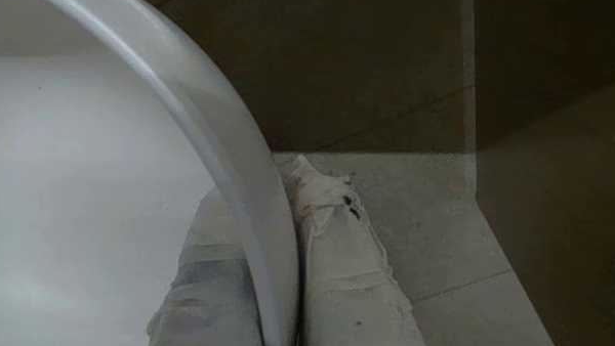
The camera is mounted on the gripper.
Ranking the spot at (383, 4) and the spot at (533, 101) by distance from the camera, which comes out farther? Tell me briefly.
The spot at (383, 4), I'd say.
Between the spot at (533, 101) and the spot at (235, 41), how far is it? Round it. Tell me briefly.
Close to 0.54 m.
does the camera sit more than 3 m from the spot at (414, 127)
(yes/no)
No.
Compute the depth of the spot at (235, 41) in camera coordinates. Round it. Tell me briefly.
Estimated at 1.13 m.
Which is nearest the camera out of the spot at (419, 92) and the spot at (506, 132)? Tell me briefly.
The spot at (506, 132) is closer.
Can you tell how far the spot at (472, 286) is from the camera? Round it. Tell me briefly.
1.23 m from the camera.
